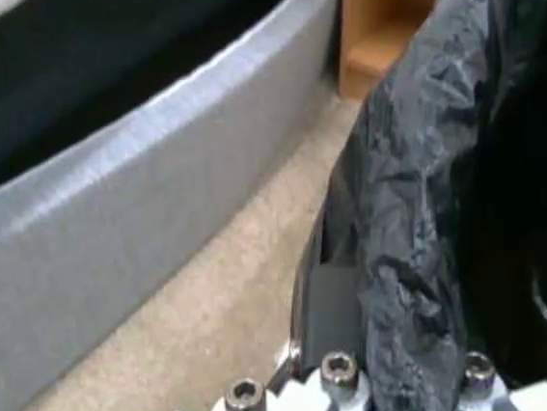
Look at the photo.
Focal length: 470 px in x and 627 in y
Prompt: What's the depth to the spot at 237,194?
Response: About 28.5 inches

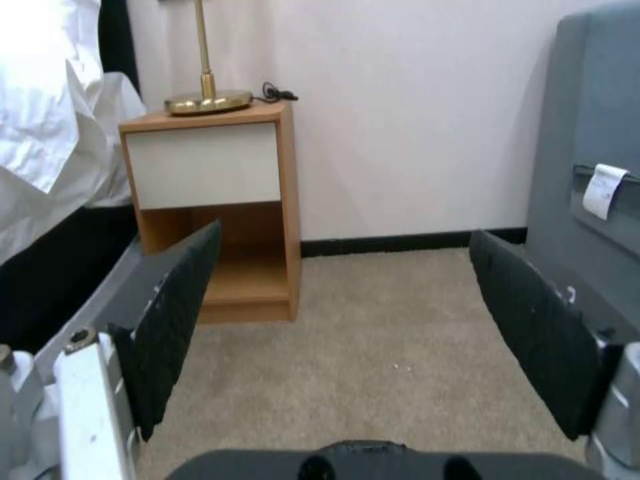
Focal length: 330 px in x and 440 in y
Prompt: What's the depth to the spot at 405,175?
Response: About 45.0 inches

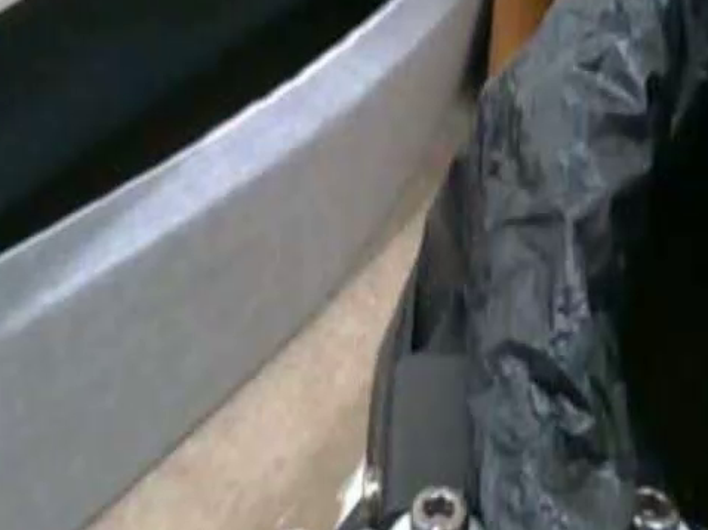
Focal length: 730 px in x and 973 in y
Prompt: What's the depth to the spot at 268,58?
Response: About 24.7 inches

